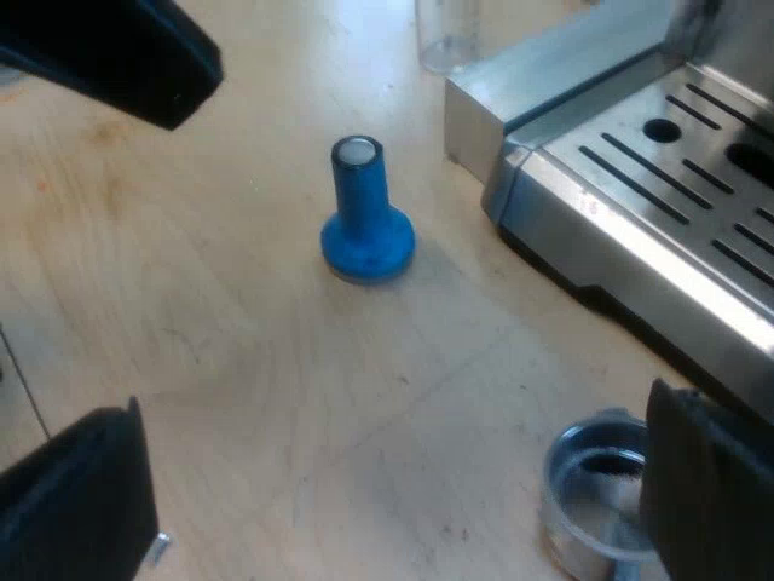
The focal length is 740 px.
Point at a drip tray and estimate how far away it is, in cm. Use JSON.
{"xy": [646, 205], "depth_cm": 33.7}
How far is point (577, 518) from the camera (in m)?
0.290
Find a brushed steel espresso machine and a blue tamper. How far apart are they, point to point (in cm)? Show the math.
Brushed steel espresso machine: at (617, 133), depth ≈ 36.7 cm
Blue tamper: at (367, 239), depth ≈ 37.2 cm
Offset in the image plane ≈ 13.4 cm
Depth offset = 37.2 - 36.7 = 0.5 cm
Straight-line distance = √(offset in the image plane² + depth offset²) = √(13.4² + 0.5²) = 13.4 cm
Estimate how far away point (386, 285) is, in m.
0.385
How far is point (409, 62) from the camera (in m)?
0.505
